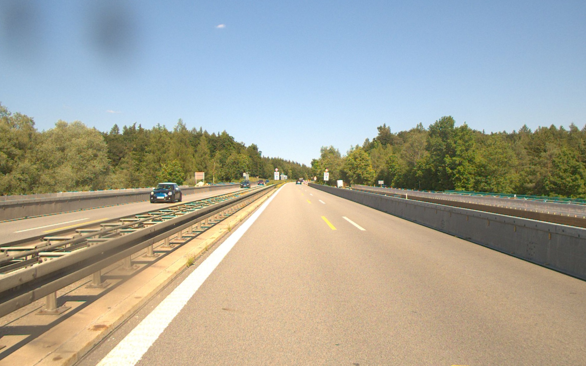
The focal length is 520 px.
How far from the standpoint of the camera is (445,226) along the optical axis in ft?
53.1

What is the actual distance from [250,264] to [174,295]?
2.58 m

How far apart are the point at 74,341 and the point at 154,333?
30.9 inches

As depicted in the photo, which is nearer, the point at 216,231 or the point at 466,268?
the point at 466,268

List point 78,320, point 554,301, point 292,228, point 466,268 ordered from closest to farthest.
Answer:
point 78,320 → point 554,301 → point 466,268 → point 292,228

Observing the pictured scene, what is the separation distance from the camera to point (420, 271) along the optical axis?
28.8 ft

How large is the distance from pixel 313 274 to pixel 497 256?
14.5 ft

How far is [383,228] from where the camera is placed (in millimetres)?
16405

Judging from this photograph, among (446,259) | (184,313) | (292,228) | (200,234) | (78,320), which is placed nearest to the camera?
(78,320)

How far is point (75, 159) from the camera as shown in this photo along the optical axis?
59.1 metres

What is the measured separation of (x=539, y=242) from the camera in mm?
10077

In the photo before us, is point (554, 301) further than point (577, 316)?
Yes

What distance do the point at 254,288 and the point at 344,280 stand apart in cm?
153

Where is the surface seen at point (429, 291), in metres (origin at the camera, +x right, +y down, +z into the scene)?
(1.86, 1.42, 7.14)

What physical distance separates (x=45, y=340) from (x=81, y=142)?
197 feet

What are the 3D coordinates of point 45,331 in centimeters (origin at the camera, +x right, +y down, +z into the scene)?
(-227, 131, 487)

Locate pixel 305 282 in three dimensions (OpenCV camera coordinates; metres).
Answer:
(0.18, 1.40, 7.72)

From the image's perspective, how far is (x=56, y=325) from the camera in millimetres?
5076

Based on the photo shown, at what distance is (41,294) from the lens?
4.60 metres

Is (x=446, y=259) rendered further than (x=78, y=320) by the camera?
Yes

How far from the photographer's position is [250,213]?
875 inches

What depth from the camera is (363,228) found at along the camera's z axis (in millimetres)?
16281

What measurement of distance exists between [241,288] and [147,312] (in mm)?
1616
